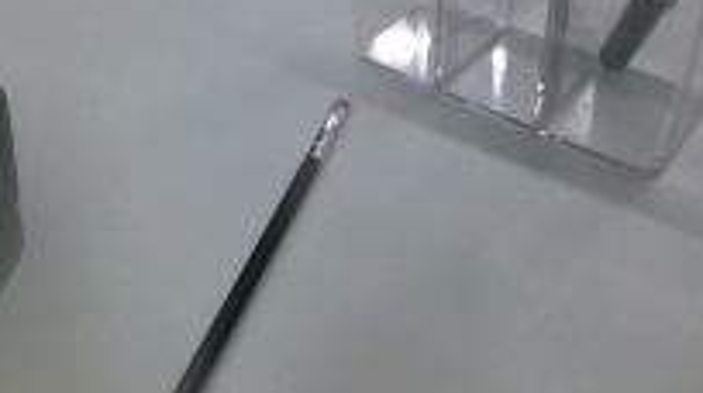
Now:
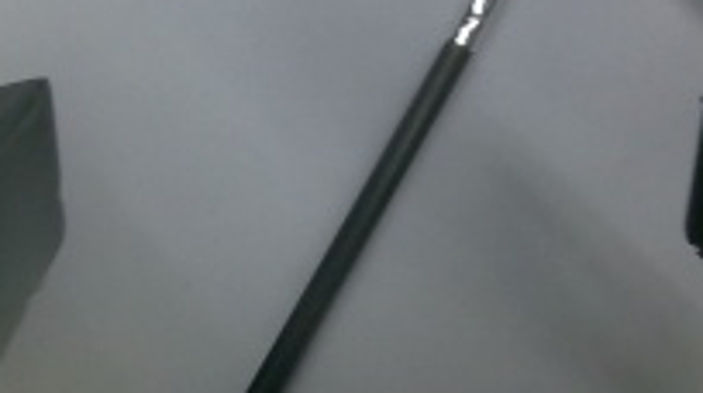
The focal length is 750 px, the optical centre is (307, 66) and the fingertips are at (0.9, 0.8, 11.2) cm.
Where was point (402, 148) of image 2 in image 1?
[287, 207]
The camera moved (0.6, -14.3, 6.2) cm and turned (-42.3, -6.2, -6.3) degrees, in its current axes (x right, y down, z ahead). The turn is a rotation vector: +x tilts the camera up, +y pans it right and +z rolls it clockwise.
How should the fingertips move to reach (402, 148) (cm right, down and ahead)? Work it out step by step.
Match in image 1: (287, 207)
Lens distortion: small
With the camera's turn undone = (287, 207) rotated by (42.3, 6.2, 6.3) degrees = (393, -395)
Disparity in y = -395 - 148 = -543 px
Pixels from centre = -395 - 66 = -461 px
Depth = (focal length * move down - pixels from centre * move ahead) / disparity = (750 * (-14.3) - (-461) * 6.2) / (-543) = (-10725 - (-2858.2)) / (-543) = -7866.8 / (-543) = 14.5 cm
Right of the camera = (x - centre x) * depth / focal length = (402 - 307) * 14.5 / 750 = 1.8 cm
Down from the camera = (y - centre y) * depth / focal length = (148 - 66) * 14.5 / 750 = 1.6 cm
Offset = (right, down, depth) - fingertips = (1.8, 1.6, 14.5) - (0.9, 0.8, 11.2) = (0.9, 0.8, 3.3) cm
Between the fingers? no
